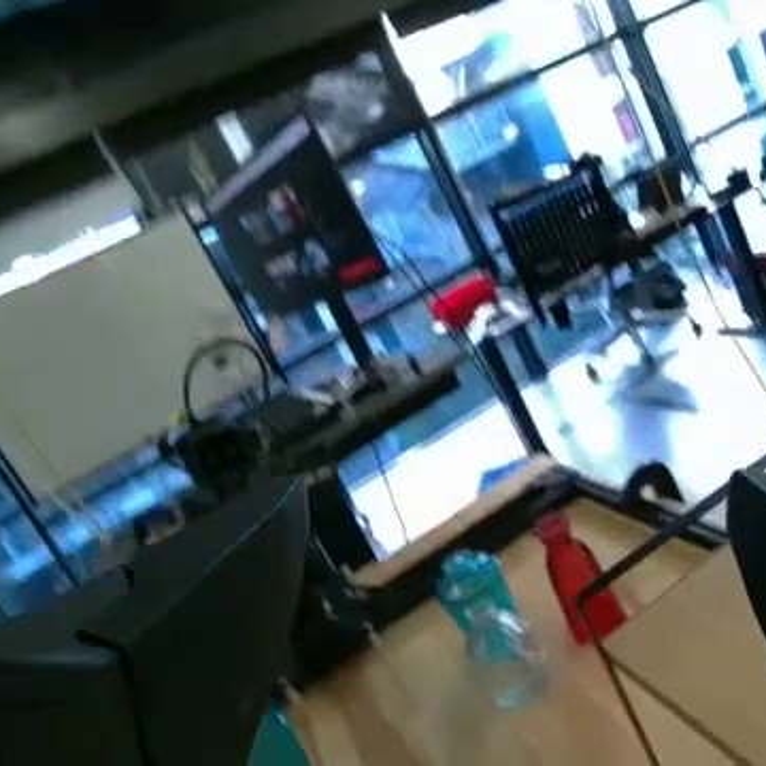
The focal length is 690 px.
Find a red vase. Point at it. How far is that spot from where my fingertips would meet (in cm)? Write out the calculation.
Where the fingertips would meet: pixel (521, 500), depth ≈ 10.9 cm
Red vase: pixel (571, 562), depth ≈ 62.4 cm
Forward = object depth - fingertip depth = 62.4 - 10.9 = 51.5 cm
Right of the fingertips ≈ 9.5 cm
Down from the fingertips ≈ 14.4 cm
Distance = √(forward² + right² + down²) = √(51.5² + 9.5² + 14.4²) = 54.3 cm
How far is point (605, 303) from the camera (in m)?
4.08
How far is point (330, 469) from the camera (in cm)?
120.1
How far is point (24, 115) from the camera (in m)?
3.22
